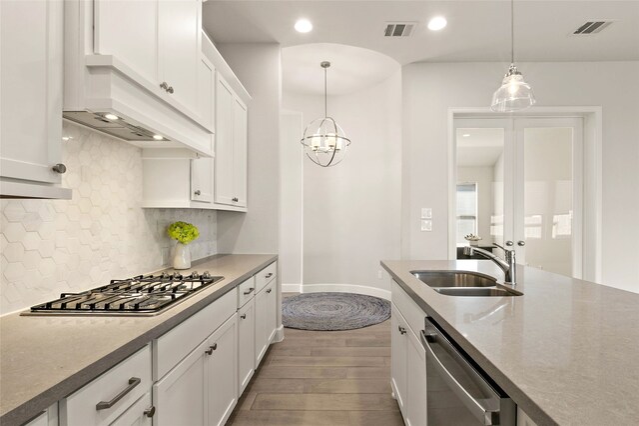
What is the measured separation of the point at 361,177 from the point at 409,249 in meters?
1.82

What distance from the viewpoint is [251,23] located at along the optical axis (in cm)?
324

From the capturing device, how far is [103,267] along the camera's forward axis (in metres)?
1.84

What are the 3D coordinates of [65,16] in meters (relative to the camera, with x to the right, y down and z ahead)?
(-0.82, -0.63, 1.17)

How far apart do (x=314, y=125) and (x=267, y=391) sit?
4.23 metres

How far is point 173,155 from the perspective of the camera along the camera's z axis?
2.17 meters

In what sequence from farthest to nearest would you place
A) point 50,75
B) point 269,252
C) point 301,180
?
point 301,180 → point 269,252 → point 50,75

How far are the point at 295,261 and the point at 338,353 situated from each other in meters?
2.67

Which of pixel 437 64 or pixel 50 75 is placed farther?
pixel 437 64

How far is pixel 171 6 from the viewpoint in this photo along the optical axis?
5.76 ft

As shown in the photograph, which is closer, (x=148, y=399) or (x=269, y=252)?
(x=148, y=399)

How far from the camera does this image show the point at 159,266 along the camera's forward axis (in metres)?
2.42

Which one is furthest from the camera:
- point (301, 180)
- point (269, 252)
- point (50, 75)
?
point (301, 180)

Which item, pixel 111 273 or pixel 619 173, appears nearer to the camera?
pixel 111 273

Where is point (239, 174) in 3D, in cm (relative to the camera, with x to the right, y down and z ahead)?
(-72, -35, 326)

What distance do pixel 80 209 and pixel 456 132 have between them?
152 inches

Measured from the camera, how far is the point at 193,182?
2.27m

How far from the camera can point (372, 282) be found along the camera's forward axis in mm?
5457

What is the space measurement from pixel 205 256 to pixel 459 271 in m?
2.12

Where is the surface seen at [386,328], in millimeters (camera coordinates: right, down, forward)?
(750, 1284, 4027)

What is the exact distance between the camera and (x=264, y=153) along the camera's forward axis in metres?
3.58

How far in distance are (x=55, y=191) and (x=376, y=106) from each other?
16.0 feet

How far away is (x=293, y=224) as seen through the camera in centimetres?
588
